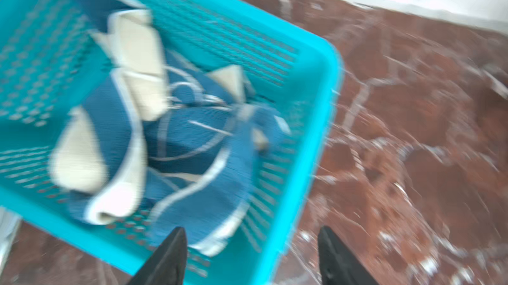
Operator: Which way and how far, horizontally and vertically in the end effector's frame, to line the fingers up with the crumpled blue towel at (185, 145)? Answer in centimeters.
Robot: The gripper should go 8.2 cm to the left and 6.6 cm down.
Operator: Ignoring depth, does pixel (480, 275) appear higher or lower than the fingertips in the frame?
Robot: In the frame, pixel (480, 275) appears lower than the fingertips.
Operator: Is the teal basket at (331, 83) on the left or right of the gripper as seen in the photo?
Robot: My answer: right.
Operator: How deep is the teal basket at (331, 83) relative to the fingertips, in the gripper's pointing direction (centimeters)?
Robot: Roughly 15.6 cm.
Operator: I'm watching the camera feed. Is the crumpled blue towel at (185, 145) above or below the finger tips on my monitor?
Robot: In the image, the crumpled blue towel at (185, 145) is above the finger tips.
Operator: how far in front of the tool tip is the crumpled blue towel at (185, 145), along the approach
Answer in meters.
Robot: Estimated 0.171 m.
